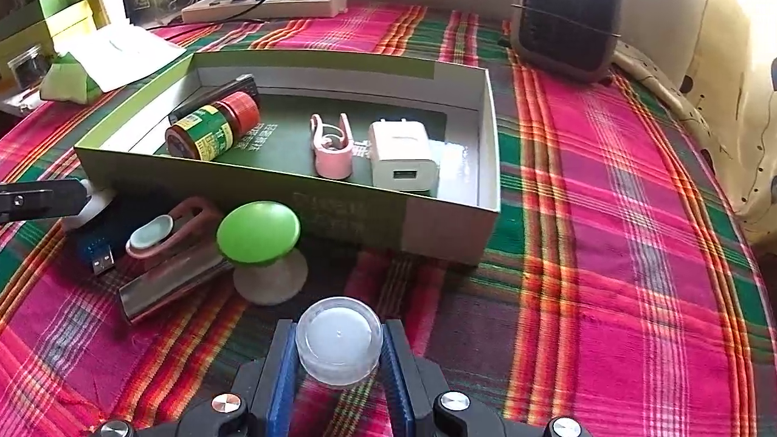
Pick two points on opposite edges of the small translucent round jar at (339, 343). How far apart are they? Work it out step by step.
True span ≈ 2.9 cm
Edges: (339, 296), (339, 387)
Span in the image = 387 - 296 = 91 px
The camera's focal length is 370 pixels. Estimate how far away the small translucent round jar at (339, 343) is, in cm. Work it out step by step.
Distance = focal length · true span / span in the image = 370 · 2.9 / 91 = 11.8 cm
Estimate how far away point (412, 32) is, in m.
0.40
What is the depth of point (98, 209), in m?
0.17
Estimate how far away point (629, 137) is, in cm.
24.3
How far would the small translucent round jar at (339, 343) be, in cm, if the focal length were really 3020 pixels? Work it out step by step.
Distance = focal length · true span / span in the image = 3020 · 2.9 / 91 = 96.2 cm
